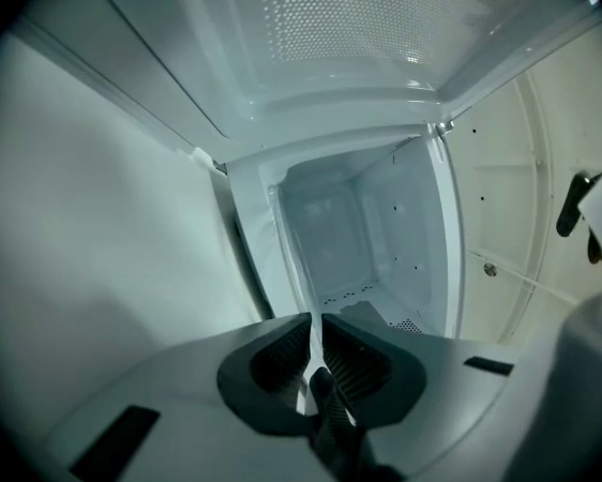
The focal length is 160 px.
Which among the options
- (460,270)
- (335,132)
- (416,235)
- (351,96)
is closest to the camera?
(351,96)

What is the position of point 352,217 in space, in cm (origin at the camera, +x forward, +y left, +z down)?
(39.9, -13.4, -5.9)

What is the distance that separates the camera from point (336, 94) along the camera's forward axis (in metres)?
0.076

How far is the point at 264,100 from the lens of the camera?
0.230 ft

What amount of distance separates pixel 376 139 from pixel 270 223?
12.8cm

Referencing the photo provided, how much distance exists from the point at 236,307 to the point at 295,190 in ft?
0.974

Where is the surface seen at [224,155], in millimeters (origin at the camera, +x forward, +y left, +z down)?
(102, 56, -60)

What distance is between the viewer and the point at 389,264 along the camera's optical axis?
1.161 feet

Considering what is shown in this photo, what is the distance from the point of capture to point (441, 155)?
0.127 m

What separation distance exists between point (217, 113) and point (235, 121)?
1.2 cm

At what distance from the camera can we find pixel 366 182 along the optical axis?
0.307m

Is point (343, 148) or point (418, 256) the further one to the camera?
point (418, 256)

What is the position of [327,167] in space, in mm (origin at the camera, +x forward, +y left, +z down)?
(281, -48, -138)

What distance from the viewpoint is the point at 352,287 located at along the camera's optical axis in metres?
0.412

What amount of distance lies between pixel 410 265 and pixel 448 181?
0.592 ft

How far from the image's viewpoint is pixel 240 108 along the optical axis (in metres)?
0.069

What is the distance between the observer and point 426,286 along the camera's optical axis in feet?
0.704

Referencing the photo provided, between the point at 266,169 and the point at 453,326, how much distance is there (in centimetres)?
31.8

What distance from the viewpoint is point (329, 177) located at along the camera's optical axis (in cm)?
34.0

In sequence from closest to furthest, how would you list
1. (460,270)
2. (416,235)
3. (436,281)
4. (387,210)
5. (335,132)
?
(335,132) < (460,270) < (436,281) < (416,235) < (387,210)

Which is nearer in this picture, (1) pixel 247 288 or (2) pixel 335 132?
(2) pixel 335 132

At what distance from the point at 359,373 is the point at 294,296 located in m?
0.084

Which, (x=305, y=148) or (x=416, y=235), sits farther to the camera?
(x=416, y=235)
